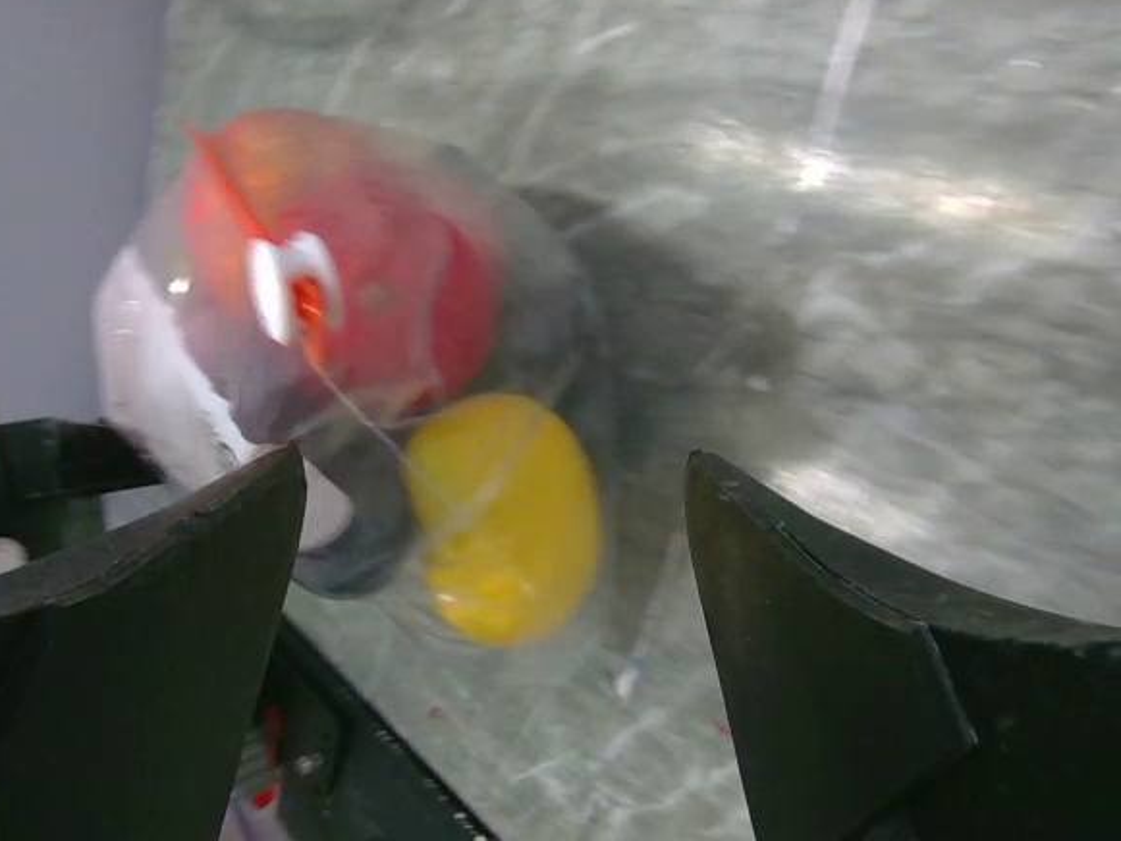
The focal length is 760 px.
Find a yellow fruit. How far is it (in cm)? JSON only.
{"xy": [500, 485], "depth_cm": 21.5}
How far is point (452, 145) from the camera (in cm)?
36.4
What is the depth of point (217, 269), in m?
0.194
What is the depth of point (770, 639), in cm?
9.7
